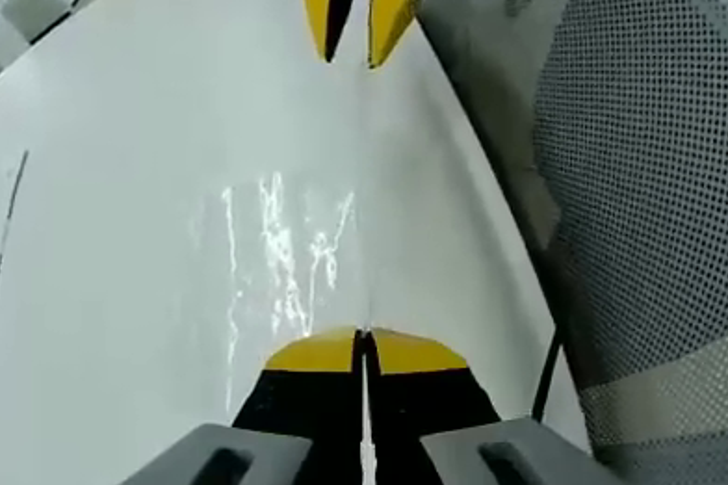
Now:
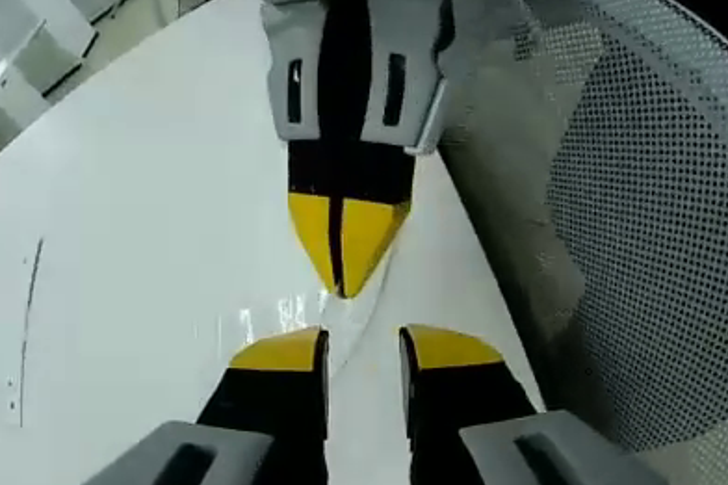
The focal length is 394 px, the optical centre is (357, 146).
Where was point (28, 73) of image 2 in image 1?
[17, 21]
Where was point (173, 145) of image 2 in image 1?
[170, 55]
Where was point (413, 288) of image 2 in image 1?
[410, 172]
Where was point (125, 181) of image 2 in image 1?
[118, 91]
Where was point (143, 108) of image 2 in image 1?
[140, 27]
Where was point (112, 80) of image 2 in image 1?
[108, 7]
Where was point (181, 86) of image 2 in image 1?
[180, 5]
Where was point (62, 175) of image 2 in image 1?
[52, 96]
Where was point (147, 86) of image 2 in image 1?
[145, 8]
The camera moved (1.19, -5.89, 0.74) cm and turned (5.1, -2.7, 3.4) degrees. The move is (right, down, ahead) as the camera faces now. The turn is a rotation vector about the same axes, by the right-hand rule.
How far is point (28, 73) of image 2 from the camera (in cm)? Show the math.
In image 1: (17, 21)
Lens distortion: too large to triangulate
Depth by eye ≈ 280.1 cm
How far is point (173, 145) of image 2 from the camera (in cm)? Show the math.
In image 1: (170, 55)
Lens distortion: too large to triangulate
Depth by eye ≈ 45.3 cm
